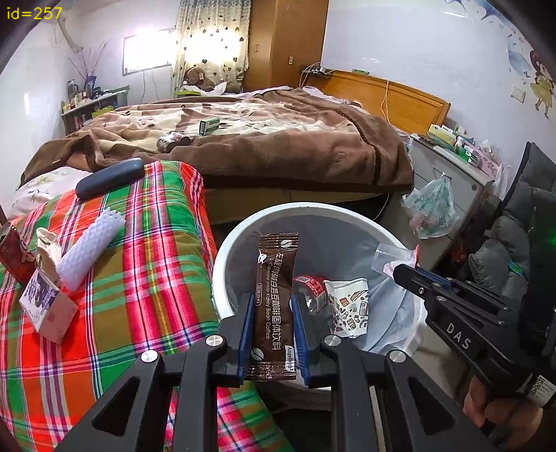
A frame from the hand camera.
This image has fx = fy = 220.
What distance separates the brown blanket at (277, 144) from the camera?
636 millimetres
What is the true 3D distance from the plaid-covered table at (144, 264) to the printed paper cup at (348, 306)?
260 millimetres
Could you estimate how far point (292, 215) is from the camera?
295 millimetres
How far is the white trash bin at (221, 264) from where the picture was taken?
205 millimetres
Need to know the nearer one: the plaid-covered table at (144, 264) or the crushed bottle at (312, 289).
the plaid-covered table
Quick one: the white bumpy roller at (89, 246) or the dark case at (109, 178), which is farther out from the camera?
the dark case
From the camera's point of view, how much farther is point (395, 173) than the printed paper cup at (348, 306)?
545 millimetres
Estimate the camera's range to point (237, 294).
234 millimetres
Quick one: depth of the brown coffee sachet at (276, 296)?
115 millimetres
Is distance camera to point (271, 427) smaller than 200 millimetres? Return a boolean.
true
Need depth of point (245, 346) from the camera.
77 millimetres
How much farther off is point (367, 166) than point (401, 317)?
555 millimetres
